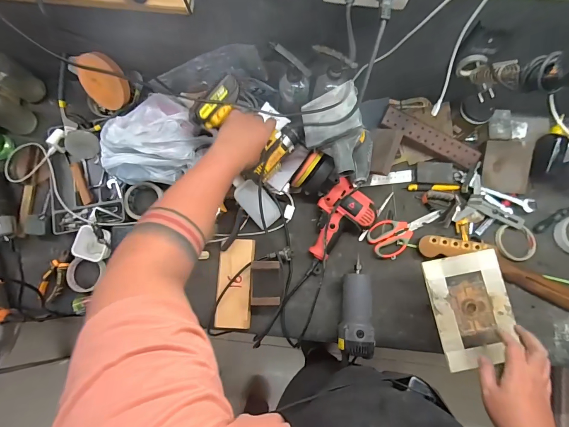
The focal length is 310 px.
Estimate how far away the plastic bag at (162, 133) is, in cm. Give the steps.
Opposite edges: (99, 140), (212, 140)
True size ≈ 25.5 cm
Size in the image = 212 - 99 = 113 px
Distance = focal length · true size / size in the image = 310 · 25.5 / 113 = 70.0 cm
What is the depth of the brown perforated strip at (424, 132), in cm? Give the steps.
Opposite edges: (384, 115), (475, 165)
True size ≈ 24.5 cm
Size in the image = √((475 - 384)² + (165 - 115)²) = 104 px
Distance = focal length · true size / size in the image = 310 · 24.5 / 104 = 73.0 cm
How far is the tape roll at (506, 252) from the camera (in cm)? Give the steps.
Opposite edges: (495, 242), (536, 242)
True size ≈ 9.7 cm
Size in the image = 536 - 495 = 41 px
Distance = focal length · true size / size in the image = 310 · 9.7 / 41 = 73.3 cm
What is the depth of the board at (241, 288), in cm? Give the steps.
Opposite edges: (237, 238), (231, 329)
True size ≈ 20.7 cm
Size in the image = √((237 - 231)² + (329 - 238)²) = 91 px
Distance = focal length · true size / size in the image = 310 · 20.7 / 91 = 70.5 cm
